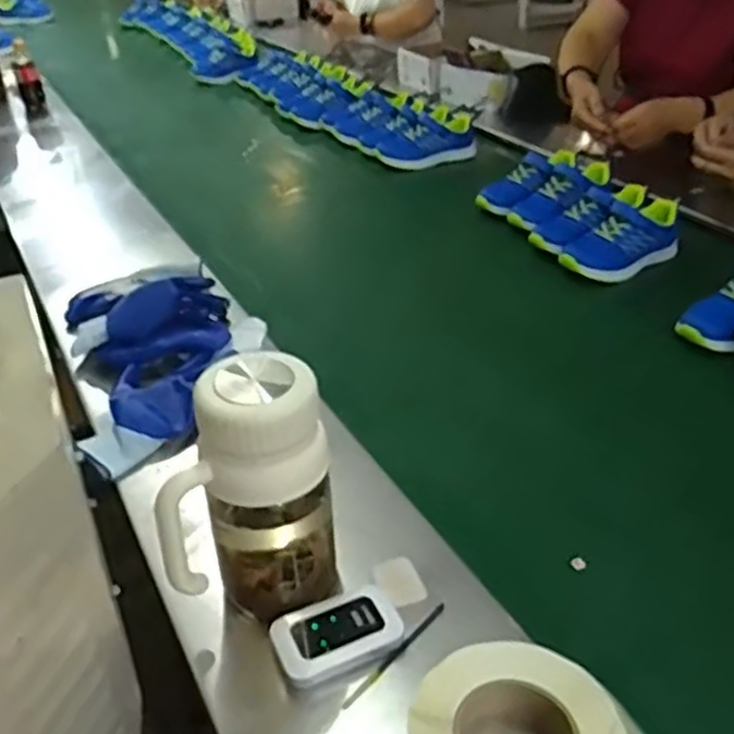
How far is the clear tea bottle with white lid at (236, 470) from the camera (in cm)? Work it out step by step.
Opposite edges: (243, 354), (265, 624)
True size across the line of sight ≈ 20.8 cm
Apparent size = √((265 − 243)² + (624 − 354)²) = 271 px
Focal length ≈ 760 px
Depth = focal length × true size ÷ apparent size = 760 × 20.8 ÷ 271 = 58.3 cm
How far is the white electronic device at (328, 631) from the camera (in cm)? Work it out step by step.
Opposite edges: (277, 660), (397, 610)
True size across the line of sight ≈ 10.0 cm
Apparent size = √((397 − 277)² + (660 − 610)²) = 130 px
Depth = focal length × true size ÷ apparent size = 760 × 10.0 ÷ 130 = 58.5 cm
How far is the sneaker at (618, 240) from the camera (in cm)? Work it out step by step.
Opposite edges: (559, 253), (677, 253)
True size across the line of sight ≈ 18.1 cm
Apparent size = 677 − 559 = 118 px
Depth = focal length × true size ÷ apparent size = 760 × 18.1 ÷ 118 = 116.6 cm
